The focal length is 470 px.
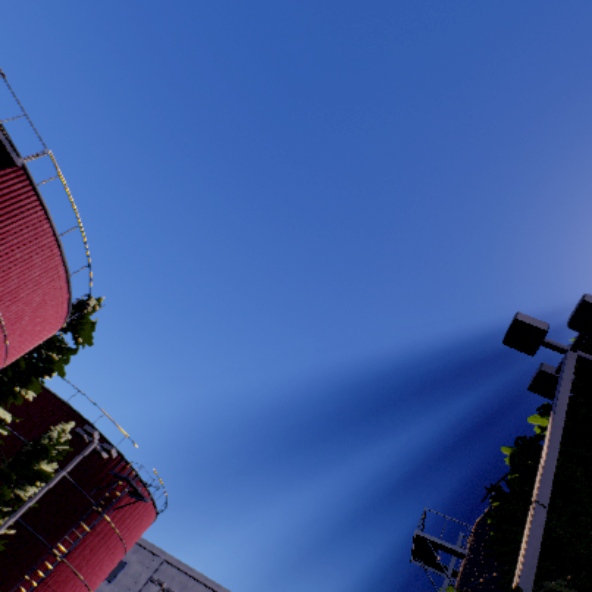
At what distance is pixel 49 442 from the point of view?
1053 inches

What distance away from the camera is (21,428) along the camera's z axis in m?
29.3

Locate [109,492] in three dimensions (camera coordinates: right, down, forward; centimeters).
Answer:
(-1171, 1290, 3077)

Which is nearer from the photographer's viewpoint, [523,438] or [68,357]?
[523,438]

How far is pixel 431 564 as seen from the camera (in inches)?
676

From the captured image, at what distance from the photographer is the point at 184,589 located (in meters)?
53.9

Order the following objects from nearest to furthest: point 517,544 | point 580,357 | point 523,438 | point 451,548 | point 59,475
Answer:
point 517,544 < point 580,357 < point 523,438 < point 451,548 < point 59,475

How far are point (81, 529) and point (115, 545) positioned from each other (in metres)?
3.69

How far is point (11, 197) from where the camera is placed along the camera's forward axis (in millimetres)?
18365

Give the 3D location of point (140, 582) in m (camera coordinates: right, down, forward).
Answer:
(-17.79, 33.77, 54.14)

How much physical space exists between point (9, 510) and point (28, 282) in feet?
41.3

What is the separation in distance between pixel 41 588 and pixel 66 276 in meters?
19.3

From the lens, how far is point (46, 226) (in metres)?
19.7

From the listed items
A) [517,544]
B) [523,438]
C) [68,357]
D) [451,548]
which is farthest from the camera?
[68,357]

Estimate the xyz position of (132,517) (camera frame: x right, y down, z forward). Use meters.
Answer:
(-10.96, 15.52, 32.56)

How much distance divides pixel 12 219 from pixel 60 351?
508 inches

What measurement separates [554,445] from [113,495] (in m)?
31.0

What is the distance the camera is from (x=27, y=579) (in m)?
26.8

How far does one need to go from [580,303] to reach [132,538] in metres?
35.5

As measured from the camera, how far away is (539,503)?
5.75 metres

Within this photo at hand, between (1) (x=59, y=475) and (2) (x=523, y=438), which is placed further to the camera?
(1) (x=59, y=475)

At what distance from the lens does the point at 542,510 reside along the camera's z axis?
18.6ft

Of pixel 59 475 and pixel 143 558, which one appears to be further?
pixel 143 558
